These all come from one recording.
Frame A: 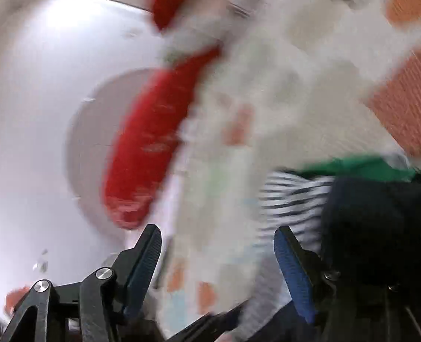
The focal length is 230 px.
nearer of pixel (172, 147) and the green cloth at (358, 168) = green cloth at (358, 168)
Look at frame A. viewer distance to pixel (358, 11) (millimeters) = 158
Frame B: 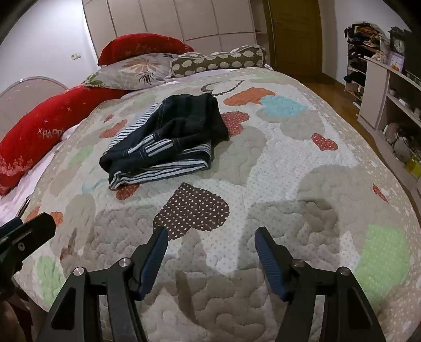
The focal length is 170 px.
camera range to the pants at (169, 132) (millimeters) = 208
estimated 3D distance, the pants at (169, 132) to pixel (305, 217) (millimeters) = 184
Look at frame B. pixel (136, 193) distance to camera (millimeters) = 205
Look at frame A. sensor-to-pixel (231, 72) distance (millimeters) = 491
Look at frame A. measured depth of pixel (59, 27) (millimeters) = 1630
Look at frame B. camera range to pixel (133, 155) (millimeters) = 200
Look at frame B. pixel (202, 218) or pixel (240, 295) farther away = pixel (202, 218)
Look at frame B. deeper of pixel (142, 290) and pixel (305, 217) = pixel (305, 217)
